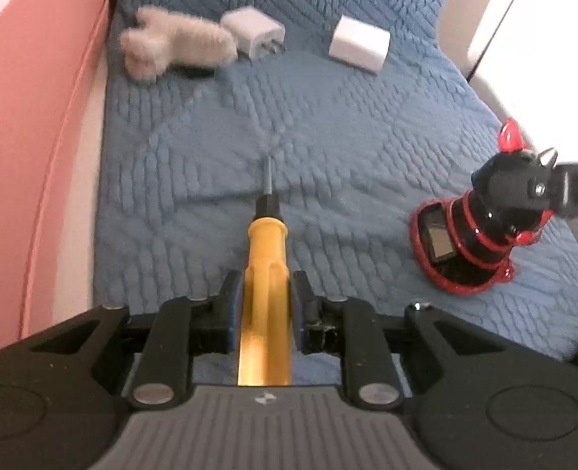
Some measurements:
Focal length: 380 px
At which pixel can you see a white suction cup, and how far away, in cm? white suction cup not found
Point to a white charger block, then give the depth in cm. (x=360, y=45), 31.9 cm
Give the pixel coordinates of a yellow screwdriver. (x=266, y=249)
